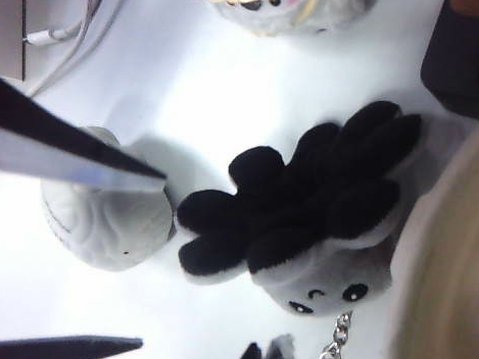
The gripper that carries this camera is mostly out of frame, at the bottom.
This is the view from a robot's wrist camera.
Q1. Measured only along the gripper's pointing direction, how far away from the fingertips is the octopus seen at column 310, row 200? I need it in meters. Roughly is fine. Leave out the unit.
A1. 0.06

